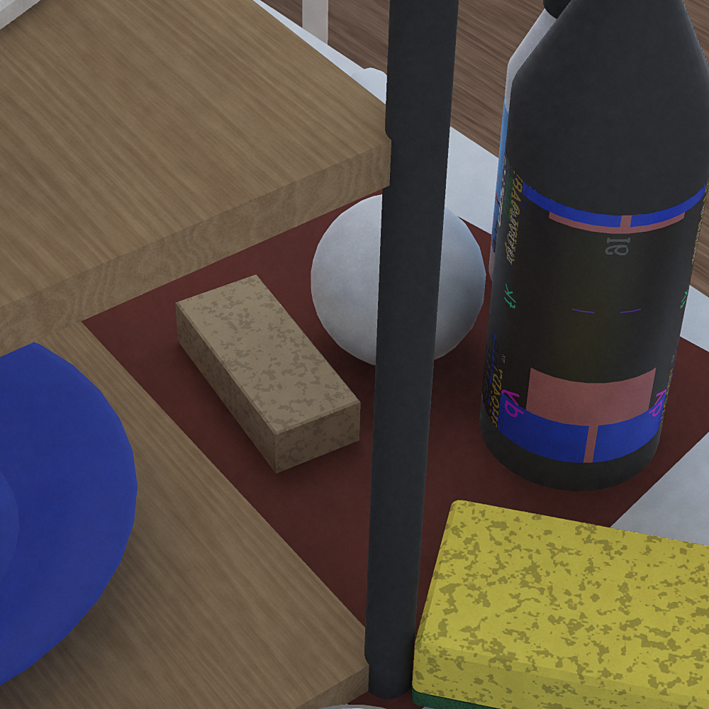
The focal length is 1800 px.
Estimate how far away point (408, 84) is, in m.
0.42
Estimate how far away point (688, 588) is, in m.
0.58
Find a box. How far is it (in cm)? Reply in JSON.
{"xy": [268, 373], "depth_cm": 66.3}
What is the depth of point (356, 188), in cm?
43.7
